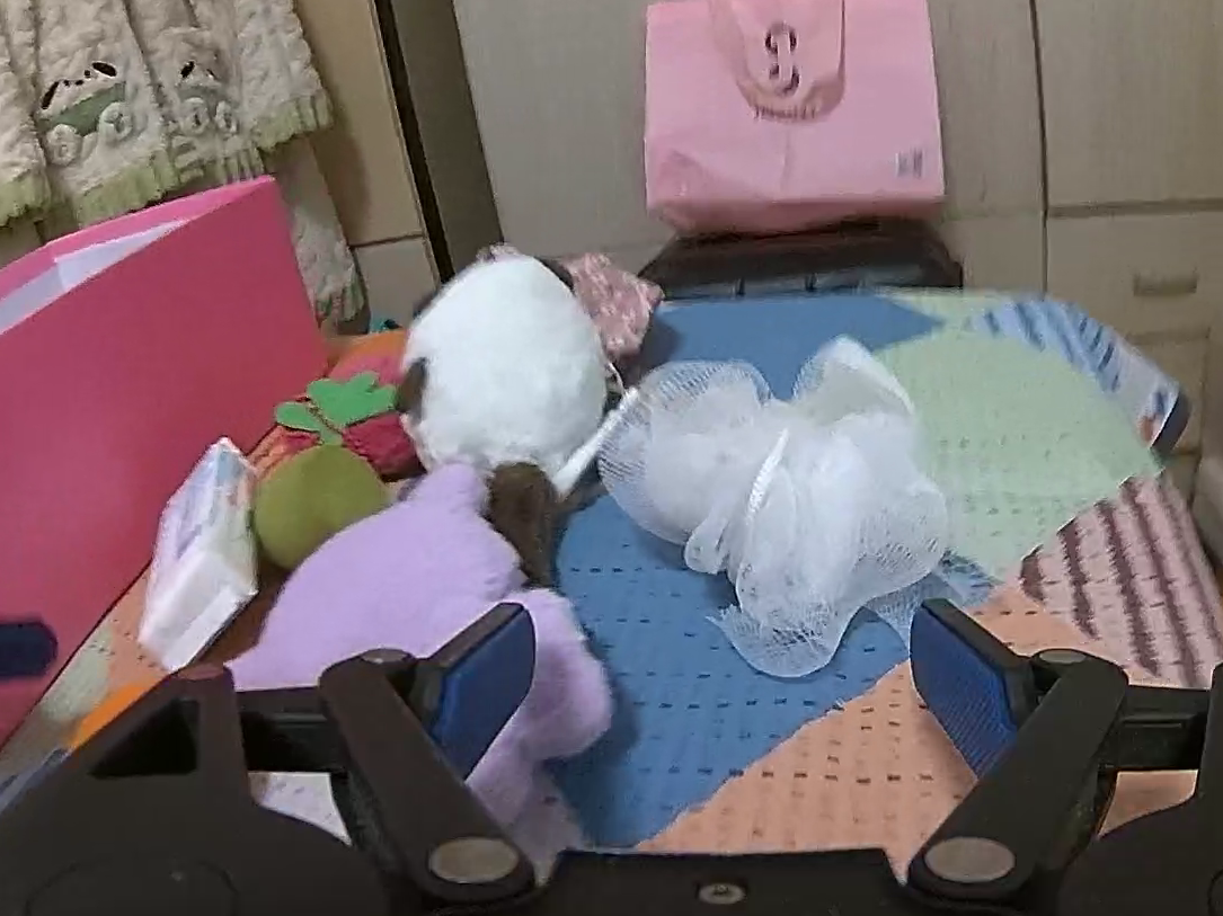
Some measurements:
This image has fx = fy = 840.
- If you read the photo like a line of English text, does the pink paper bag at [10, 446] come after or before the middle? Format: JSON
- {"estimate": "before"}
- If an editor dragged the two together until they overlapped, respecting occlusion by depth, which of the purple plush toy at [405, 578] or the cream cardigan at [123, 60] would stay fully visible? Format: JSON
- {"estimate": "the purple plush toy"}
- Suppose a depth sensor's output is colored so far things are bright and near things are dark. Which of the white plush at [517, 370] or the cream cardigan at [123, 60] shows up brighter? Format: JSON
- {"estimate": "the cream cardigan"}
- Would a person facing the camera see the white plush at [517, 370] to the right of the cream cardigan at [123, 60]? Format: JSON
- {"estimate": "no"}
